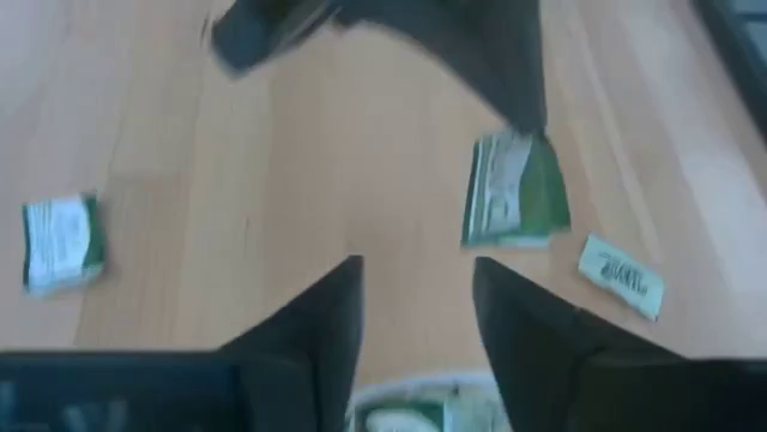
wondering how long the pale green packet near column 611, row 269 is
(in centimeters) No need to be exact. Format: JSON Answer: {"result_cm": 6}
